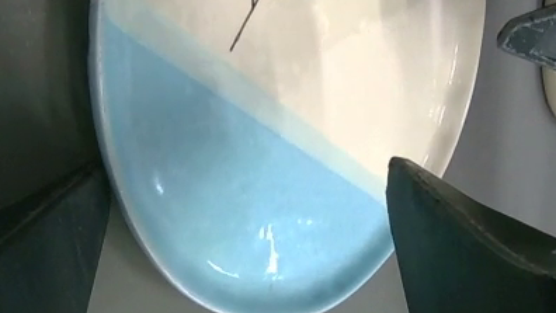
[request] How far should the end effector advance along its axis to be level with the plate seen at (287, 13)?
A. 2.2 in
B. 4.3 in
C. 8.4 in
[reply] A.
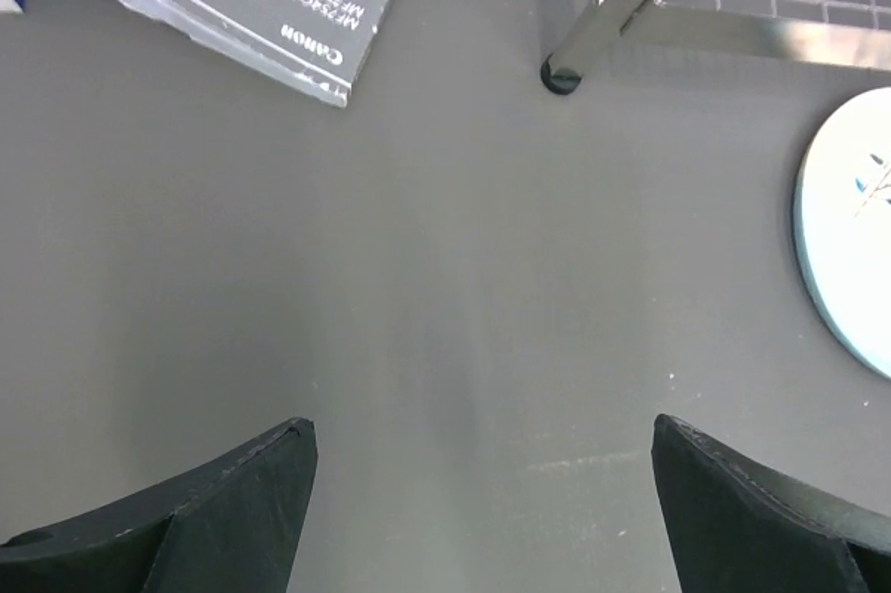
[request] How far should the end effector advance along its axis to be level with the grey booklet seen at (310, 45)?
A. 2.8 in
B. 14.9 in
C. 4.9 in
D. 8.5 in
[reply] D.
